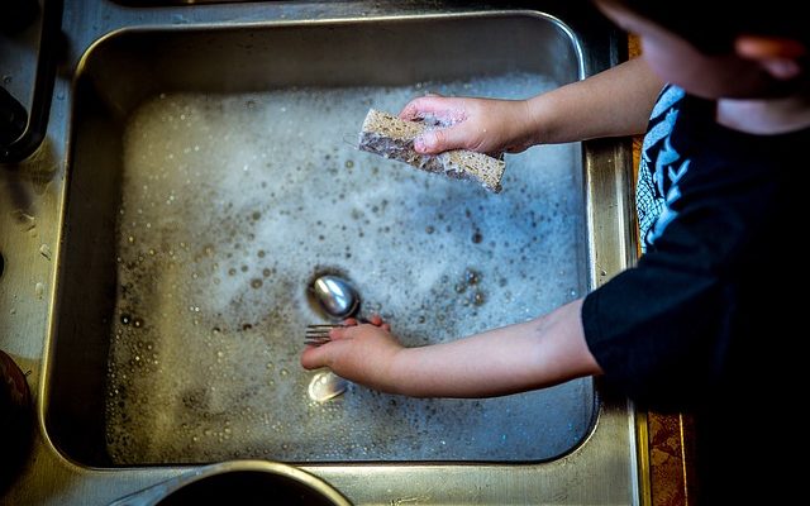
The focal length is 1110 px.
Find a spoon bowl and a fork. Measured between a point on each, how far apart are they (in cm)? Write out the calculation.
Spoon bowl: at (336, 296), depth ~ 92.6 cm
Fork: at (323, 332), depth ~ 91.5 cm
Difference across the image ~ 3.0 cm
Depth difference = 92.6 - 91.5 = 1.1 cm
Distance = sqrt(difference across the image**2 + depth difference**2) = sqrt(3.0**2 + 1.1**2) = 3.2 cm
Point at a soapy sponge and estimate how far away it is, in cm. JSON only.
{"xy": [446, 163], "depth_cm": 84.6}
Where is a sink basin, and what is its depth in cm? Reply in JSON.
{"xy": [290, 214], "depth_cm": 96.1}
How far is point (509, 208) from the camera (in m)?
0.944
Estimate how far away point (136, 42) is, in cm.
93.9
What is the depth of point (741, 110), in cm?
68.1
